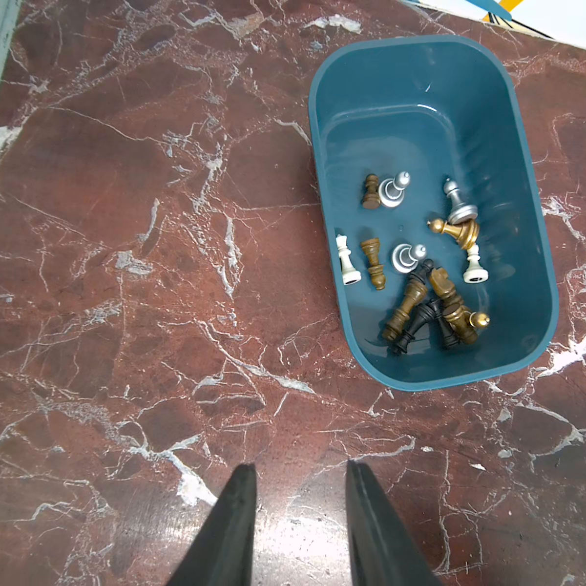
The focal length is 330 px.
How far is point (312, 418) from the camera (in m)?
0.283
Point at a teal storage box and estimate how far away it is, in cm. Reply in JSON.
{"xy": [413, 106], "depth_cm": 31.1}
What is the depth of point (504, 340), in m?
0.268
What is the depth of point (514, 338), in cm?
26.1
